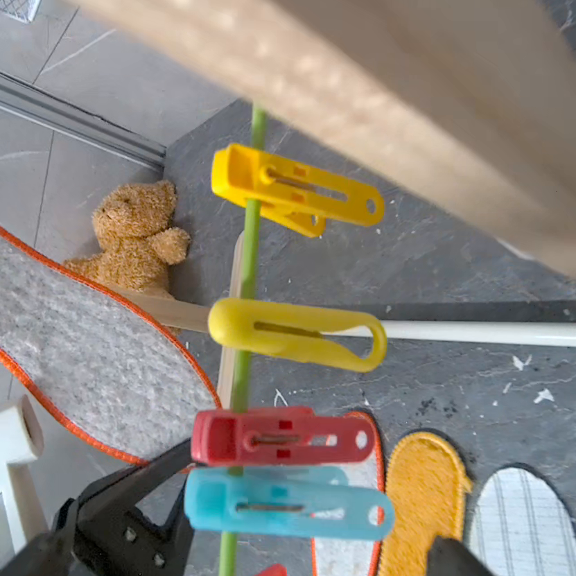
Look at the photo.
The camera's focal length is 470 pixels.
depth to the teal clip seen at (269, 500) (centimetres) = 12.8
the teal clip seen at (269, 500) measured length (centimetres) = 5.9
